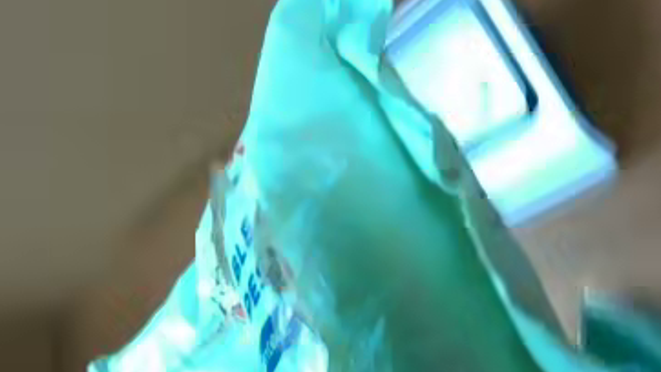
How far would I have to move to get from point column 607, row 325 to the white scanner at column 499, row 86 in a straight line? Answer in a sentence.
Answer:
That's roughly 14.5 cm.
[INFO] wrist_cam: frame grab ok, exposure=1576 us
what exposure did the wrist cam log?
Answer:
1576 us
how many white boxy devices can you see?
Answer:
There is one white boxy device.
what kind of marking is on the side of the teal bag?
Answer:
dark blue printed lettering
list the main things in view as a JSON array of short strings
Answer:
["teal plastic bag with printed text", "white boxy device", "brown surface"]
